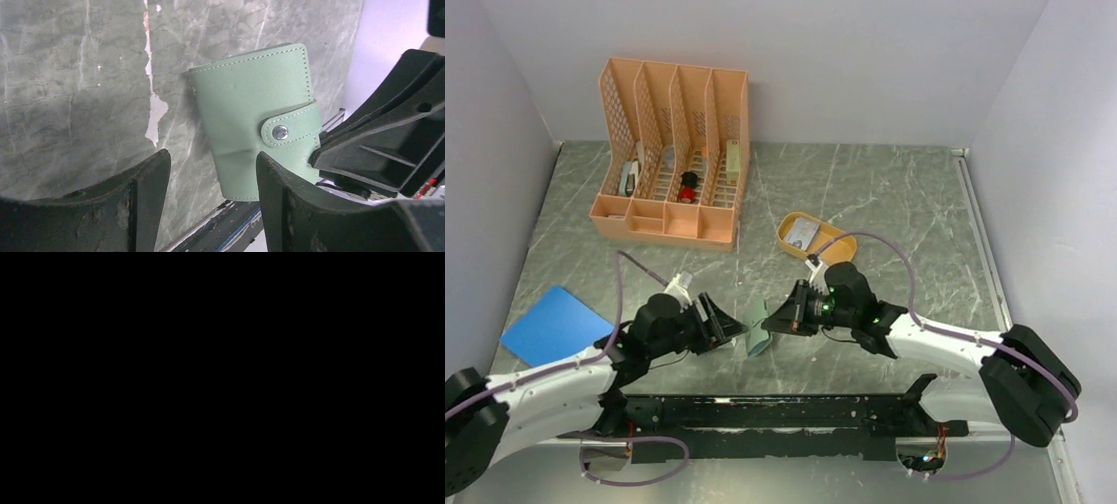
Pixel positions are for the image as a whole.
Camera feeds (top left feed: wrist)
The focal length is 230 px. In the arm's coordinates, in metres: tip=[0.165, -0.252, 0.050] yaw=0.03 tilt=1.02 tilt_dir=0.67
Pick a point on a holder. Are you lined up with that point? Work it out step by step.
Holder: at (246, 116)
Spot straight below the gripper: (169, 137)
Gap right in the image ~ 0.023 m
Gap up in the image ~ 0.022 m
Image right, in the arm's axes = (cos(yaw), sin(yaw)) = (cos(0.03), sin(0.03)) = (1.000, 0.030)
Image up, in the arm's axes = (-sin(yaw), cos(yaw)) = (-0.030, 1.000)
Move = gap right * image right + gap up * image up = 0.023 * (1.000, 0.030) + 0.022 * (-0.030, 1.000) = (0.022, 0.023) m
New position = tip + move = (0.165, -0.252) + (0.022, 0.023) = (0.187, -0.229) m
Length of the move = sqrt(0.022**2 + 0.023**2) = 0.032 m
Lined up (within 0.02 m)? 0.032 >= 0.02, so no
